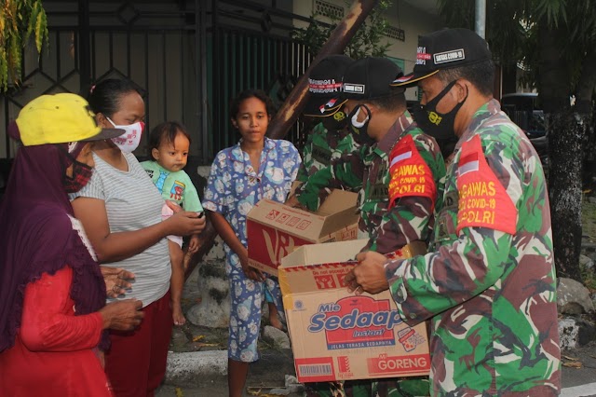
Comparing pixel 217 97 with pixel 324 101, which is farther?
pixel 217 97

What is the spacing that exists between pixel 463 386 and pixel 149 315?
1592mm

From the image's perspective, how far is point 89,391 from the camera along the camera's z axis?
2.50m

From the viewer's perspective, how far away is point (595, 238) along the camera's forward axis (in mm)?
11008

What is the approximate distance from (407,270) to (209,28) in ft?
17.9

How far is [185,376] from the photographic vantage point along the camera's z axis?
17.4ft

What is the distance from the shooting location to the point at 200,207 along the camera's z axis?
436cm

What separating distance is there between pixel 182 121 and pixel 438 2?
10.9 feet

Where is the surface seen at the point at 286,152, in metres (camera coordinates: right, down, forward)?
(-0.07, -0.29, 4.80)

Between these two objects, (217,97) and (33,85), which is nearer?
(217,97)

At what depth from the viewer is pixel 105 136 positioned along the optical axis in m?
2.72

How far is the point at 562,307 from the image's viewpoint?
21.2 ft

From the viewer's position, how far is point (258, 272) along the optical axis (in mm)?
4480

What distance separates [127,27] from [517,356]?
6.02 meters

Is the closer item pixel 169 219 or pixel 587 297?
pixel 169 219

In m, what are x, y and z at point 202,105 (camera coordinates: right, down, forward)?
(-0.94, -0.91, 7.41)

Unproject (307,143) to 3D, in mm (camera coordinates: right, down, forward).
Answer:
(66, -372, 5074)

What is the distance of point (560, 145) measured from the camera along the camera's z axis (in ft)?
24.5

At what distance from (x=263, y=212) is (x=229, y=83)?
4.38 m

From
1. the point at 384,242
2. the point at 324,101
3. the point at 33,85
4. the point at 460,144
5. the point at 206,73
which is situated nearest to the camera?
the point at 460,144

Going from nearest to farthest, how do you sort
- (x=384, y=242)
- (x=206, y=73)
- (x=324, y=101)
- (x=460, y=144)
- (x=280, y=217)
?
(x=460, y=144) < (x=384, y=242) < (x=280, y=217) < (x=324, y=101) < (x=206, y=73)

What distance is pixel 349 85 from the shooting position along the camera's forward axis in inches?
135

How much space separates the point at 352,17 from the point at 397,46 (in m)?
7.58
